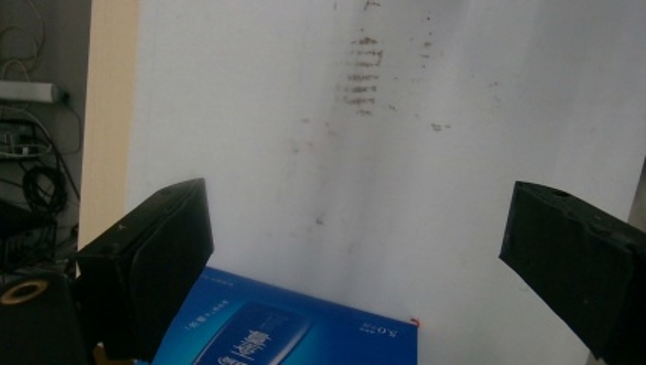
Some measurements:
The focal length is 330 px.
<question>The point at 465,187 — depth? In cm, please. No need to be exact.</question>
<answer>Close to 30 cm.</answer>
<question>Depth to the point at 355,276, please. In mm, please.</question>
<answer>Looks like 330 mm.</answer>
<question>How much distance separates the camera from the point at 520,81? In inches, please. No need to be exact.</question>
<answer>Estimated at 11 in.</answer>
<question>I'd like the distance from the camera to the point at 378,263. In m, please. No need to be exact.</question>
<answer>It's 0.32 m away.</answer>
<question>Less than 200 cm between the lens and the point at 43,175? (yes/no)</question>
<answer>Yes.</answer>
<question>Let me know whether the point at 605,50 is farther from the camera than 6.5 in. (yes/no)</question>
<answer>Yes.</answer>
